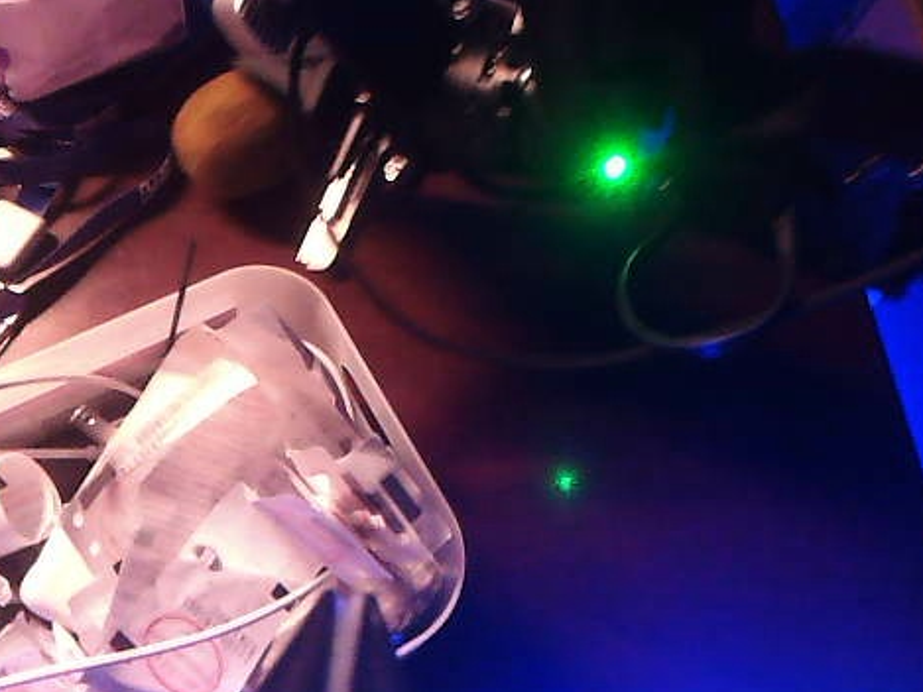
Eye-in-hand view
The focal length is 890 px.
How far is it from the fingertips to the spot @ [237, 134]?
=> That's about 34.7 centimetres.
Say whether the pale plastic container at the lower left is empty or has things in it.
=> The container has things in it.
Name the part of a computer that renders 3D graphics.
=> The graphics processor (GPU)
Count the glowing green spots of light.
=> Two green spots
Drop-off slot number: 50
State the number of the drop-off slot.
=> The drop-off slot number is 50.
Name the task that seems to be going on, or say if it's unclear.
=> Unclear, perhaps handling items on a cluttered surface
